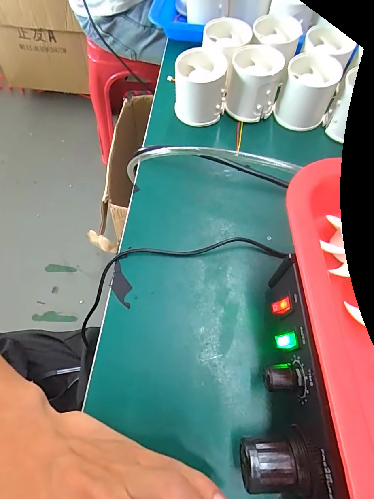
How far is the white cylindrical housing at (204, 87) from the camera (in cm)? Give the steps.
Edges: (201, 47), (200, 127)
Real size ≈ 8.6 cm
Size in the image = √((201 - 200)² + (127 - 47)²) = 80 px
Focal length ≈ 290 px
Distance from the camera = focal length · real size / size in the image = 290 · 8.6 / 80 = 31.2 cm
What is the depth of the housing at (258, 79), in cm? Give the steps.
Edges: (263, 45), (244, 122)
Real size ≈ 8.6 cm
Size in the image = √((263 - 244)² + (122 - 45)²) = 79 px
Distance from the camera = focal length · real size / size in the image = 290 · 8.6 / 79 = 31.6 cm
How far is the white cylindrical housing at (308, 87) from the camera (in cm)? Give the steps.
Edges: (322, 54), (288, 129)
Real size ≈ 8.8 cm
Size in the image = √((322 - 288)² + (129 - 54)²) = 82 px
Distance from the camera = focal length · real size / size in the image = 290 · 8.8 / 82 = 31.1 cm
